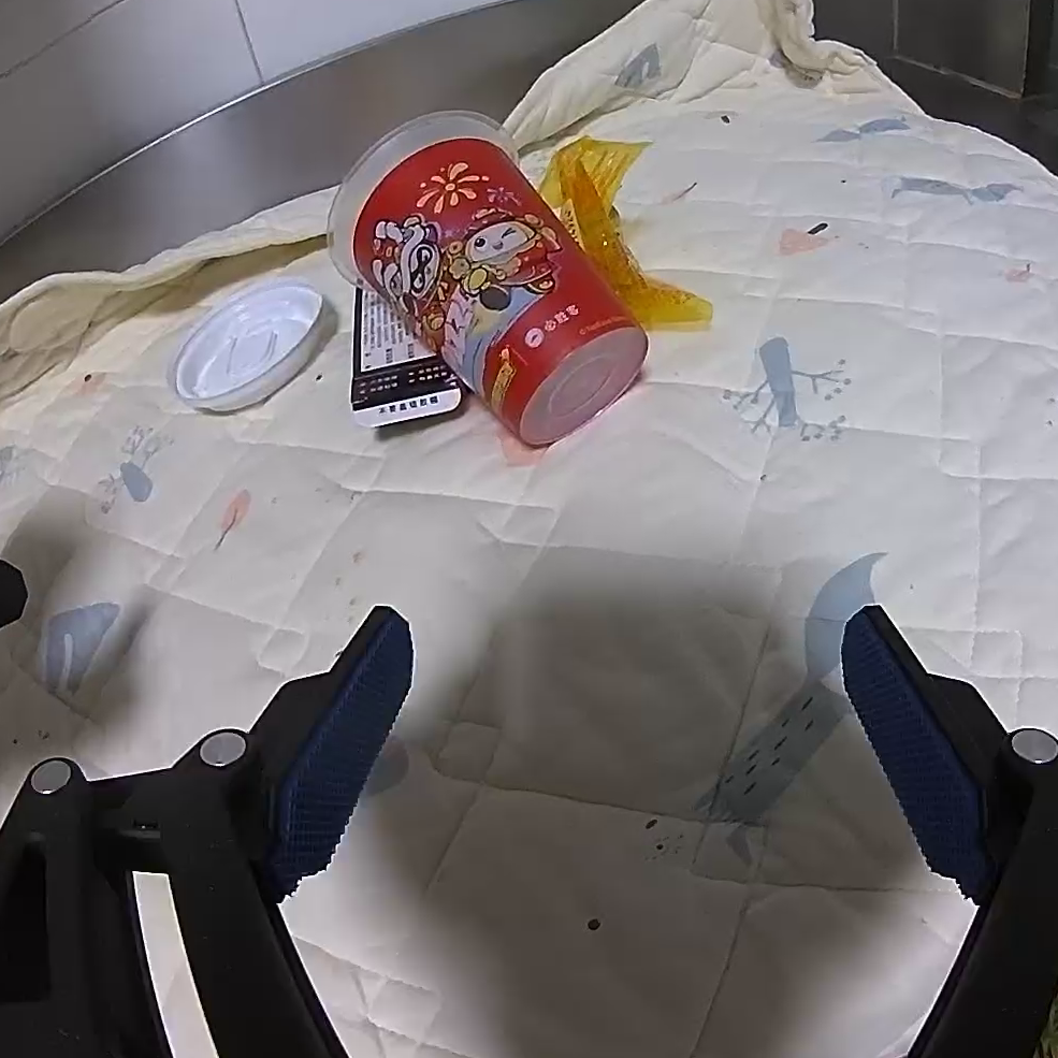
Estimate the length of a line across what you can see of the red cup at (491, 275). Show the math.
Real span ≈ 6.6 cm
Edge pixels: (413, 334), (562, 223)
Span in pixels = √((562 − 413)² + (334 − 223)²) = 186 px
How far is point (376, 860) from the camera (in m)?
0.143
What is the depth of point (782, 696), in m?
0.165
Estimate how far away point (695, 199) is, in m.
0.363
